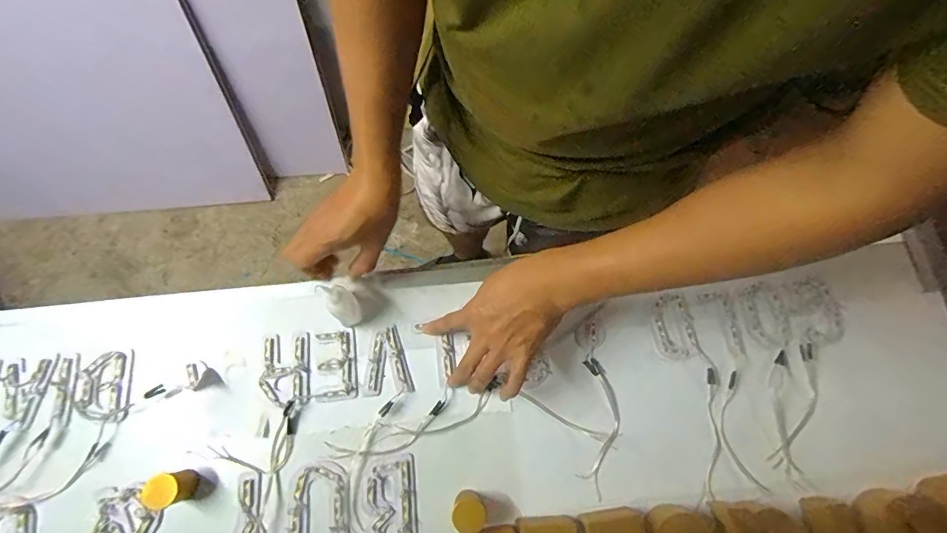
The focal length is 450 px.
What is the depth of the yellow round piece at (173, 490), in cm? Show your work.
Edges: (139, 500), (201, 476)
True size ≈ 6.8 cm
Size in pixels = √((201 − 139)² + (500 − 476)²) = 66 px
Depth = focal length × true size ÷ size in pixels = 450 × 6.8 ÷ 66 = 46.4 cm
